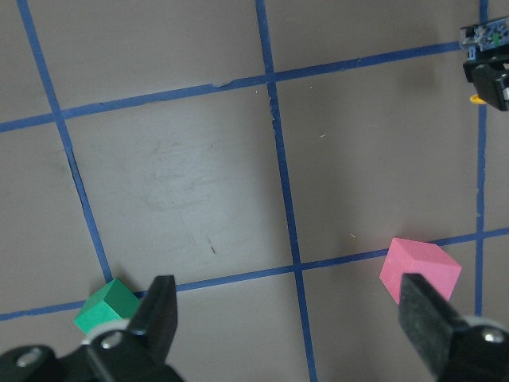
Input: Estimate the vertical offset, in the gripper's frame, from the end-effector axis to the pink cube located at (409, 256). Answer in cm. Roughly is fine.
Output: 9 cm down
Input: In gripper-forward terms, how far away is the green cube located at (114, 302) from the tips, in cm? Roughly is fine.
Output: 25 cm
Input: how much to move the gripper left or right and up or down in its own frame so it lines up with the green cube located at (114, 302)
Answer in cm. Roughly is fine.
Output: 19 cm left; 15 cm down
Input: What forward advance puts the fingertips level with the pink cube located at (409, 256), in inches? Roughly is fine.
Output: 10 in
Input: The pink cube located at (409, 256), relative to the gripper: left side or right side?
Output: Right
